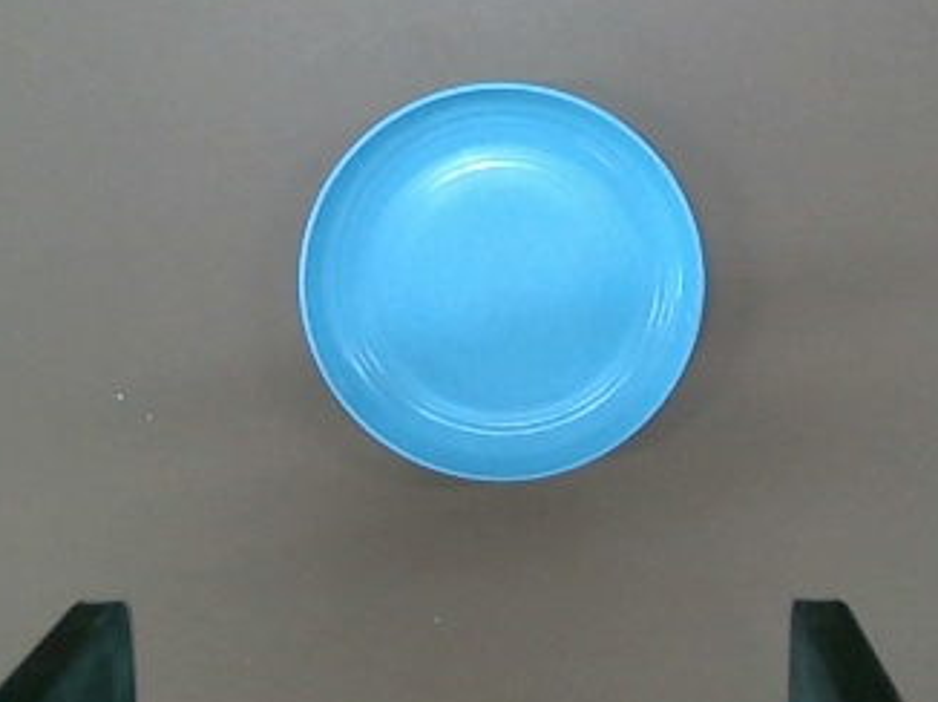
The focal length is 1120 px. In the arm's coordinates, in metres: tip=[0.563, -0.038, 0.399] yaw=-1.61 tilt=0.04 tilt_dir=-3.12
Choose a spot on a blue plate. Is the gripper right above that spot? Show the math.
Blue plate: at (504, 263)
Going straight down, the gripper lands at: (513, 227)
Gap right in the picture ≈ -0.004 m
Gap up in the picture ≈ -0.018 m
Picture right, in the arm's axes = (cos(yaw), sin(yaw)) = (cos(-1.61), sin(-1.61)) = (-0.039, -0.999)
Picture up, in the arm's axes = (-sin(yaw), cos(yaw)) = (0.999, -0.039)
Move = gap right × picture right + gap up × picture up = -0.004 × (-0.039, -0.999) + (-0.018) × (0.999, -0.039) = (-0.018, 0.005) m
Target = tip + move = (0.563, -0.038) + (-0.018, 0.005) = (0.545, -0.033) m
Length of the move = √((-0.018)² + 0.005²) = 0.019 m
Lined up (within 0.02 m)? 0.019 < 0.02, so yes
